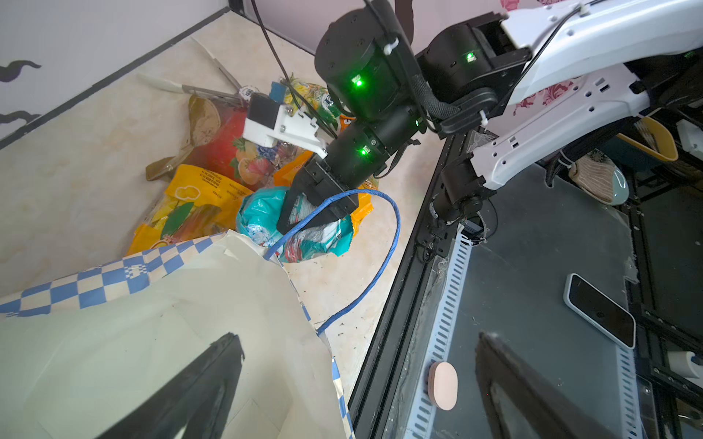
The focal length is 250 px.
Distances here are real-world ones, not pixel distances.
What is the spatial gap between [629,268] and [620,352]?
0.690ft

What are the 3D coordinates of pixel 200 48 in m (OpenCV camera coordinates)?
(-0.385, -0.371, 0.609)

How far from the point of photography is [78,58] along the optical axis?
0.492 m

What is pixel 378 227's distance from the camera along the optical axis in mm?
503

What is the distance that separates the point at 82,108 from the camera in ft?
1.572

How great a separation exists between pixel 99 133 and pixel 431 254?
2.219ft

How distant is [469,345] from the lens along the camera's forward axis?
0.439 m

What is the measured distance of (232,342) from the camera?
0.295 feet

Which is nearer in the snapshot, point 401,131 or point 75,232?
point 401,131

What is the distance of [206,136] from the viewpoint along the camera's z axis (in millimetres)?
450

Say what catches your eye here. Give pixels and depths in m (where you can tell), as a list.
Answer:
- orange packet (198, 198): 0.380 m
- teal packet (262, 212): 0.305 m
- red packet (228, 148): 0.428 m
- paper bag (152, 323)

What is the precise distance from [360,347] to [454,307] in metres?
0.192

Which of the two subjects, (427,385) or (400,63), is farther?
(427,385)

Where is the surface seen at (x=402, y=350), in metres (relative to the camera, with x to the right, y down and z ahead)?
(0.079, 0.223, 0.413)

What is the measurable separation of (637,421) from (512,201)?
1.400 ft

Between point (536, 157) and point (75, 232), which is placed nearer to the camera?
point (536, 157)

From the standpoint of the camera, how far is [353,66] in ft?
0.610

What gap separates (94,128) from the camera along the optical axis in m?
0.467
